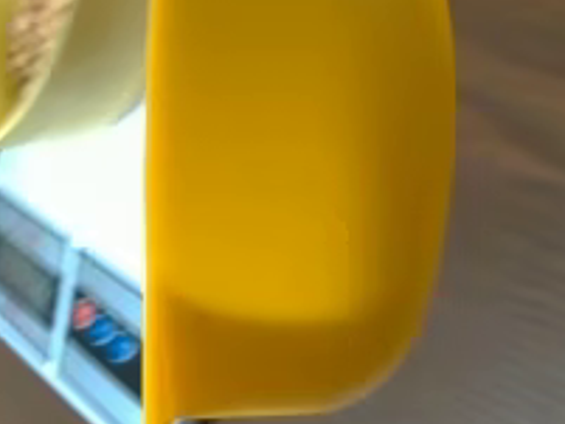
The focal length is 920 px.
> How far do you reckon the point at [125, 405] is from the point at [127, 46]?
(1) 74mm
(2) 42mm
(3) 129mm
3
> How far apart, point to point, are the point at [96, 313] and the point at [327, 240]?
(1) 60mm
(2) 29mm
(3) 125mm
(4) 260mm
4
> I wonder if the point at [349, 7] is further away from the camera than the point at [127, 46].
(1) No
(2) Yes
1
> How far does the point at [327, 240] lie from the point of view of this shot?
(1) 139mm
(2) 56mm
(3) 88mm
3
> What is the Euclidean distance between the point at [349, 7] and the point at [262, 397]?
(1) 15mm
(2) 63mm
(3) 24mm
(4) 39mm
4
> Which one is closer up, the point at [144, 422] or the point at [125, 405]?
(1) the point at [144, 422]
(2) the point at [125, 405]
1
